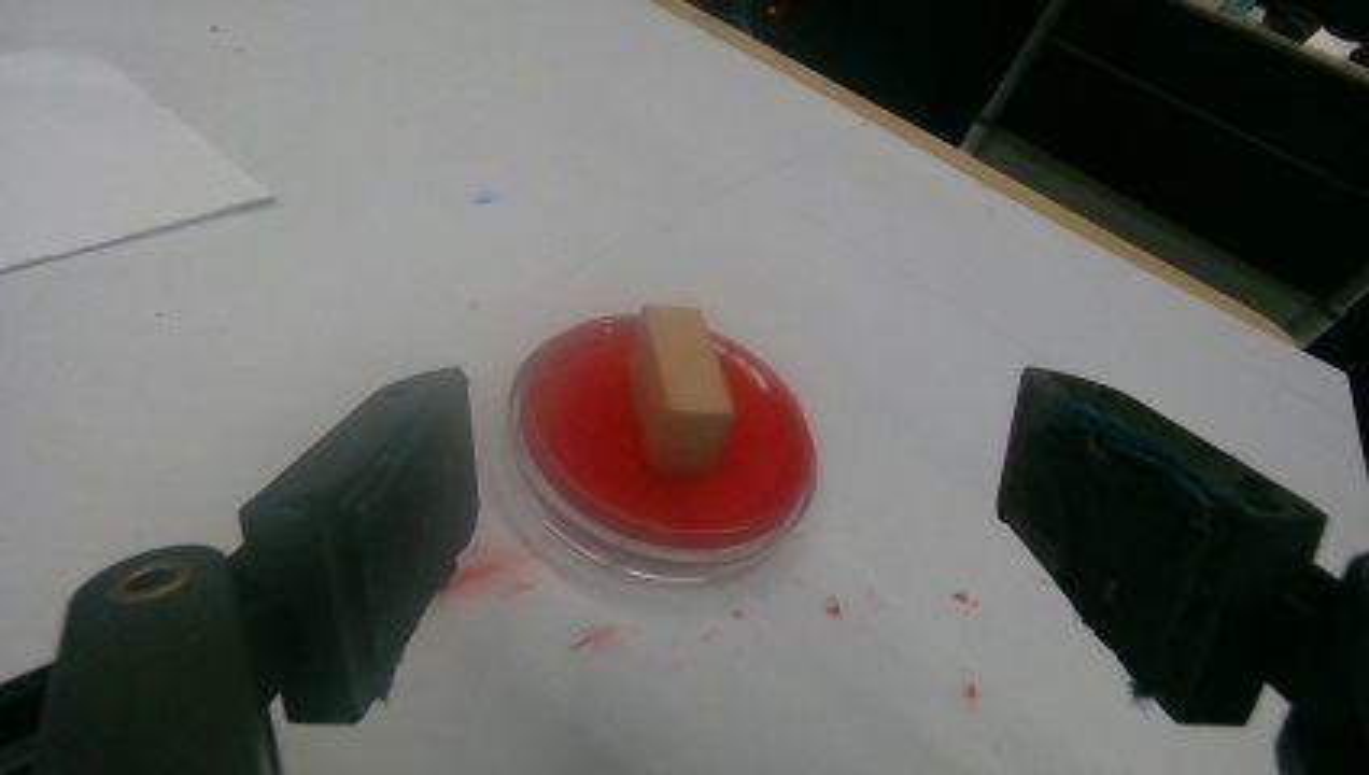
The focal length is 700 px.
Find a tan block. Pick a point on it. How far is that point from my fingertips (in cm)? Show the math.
Where the fingertips would meet: pixel (738, 441), depth ≈ 11.2 cm
Tan block: pixel (676, 389), depth ≈ 15.2 cm
Ahead = object depth - fingertip depth = 15.2 - 11.2 = 4.0 cm
Right of the fingertips ≈ -1.0 cm
Down from the fingertips ≈ -0.8 cm
Total distance = √(ahead² + right² + down²) = √(4.0² + (-1.0)² + (-0.8)²) = 4.2 cm
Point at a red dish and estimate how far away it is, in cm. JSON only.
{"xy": [566, 424], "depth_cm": 16.5}
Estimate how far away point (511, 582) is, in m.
0.150
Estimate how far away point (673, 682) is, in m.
0.144
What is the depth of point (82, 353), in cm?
15.9
